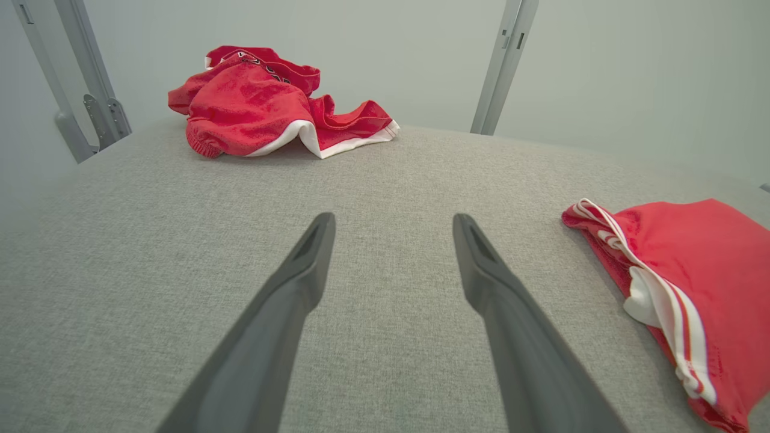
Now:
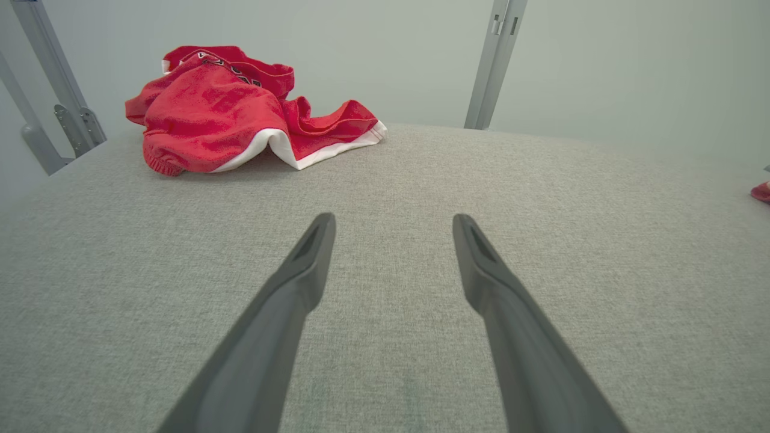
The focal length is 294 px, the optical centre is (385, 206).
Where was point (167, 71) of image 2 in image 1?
[209, 67]
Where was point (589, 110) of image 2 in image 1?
[589, 123]
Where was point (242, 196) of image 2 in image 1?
[273, 178]
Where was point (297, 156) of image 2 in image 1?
[321, 147]
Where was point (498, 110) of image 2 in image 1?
[503, 120]
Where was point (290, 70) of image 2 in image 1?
[317, 71]
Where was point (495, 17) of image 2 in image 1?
[503, 32]
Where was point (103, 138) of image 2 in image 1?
[128, 129]
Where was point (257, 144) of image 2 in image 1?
[289, 132]
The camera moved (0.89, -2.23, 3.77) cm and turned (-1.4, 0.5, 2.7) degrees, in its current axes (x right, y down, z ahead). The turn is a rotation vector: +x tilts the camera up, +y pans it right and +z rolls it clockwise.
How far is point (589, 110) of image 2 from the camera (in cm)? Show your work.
In image 1: (589, 123)
Lens distortion: small
Without the rotation = (589, 123) rotated by (1.4, -0.5, -2.7) degrees = (582, 106)
Shift in x = 582 - 589 = -7 px, too small to triangulate
Depth by eye ≈ 76.5 cm
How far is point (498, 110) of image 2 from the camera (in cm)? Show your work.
In image 1: (503, 120)
Lens distortion: small
Without the rotation = (503, 120) rotated by (1.4, -0.5, -2.7) degrees = (497, 107)
Shift in y = 107 - 110 = -3 px, too small to triangulate
Depth by eye ≈ 76.8 cm
